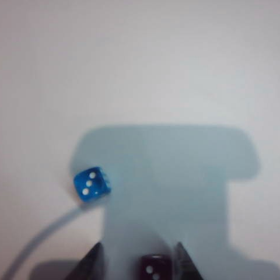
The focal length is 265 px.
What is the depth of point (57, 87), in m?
0.13
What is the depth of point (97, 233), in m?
0.11
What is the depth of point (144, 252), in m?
0.11
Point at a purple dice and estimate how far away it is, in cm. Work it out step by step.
Position in the image: (153, 267)
Edges: (138, 267), (172, 267)
Span in the image = 172 - 138 = 34 px
Physical span ≈ 1.3 cm
Distance from the camera = focal length · physical span / span in the image = 265 · 1.3 / 34 = 10.1 cm
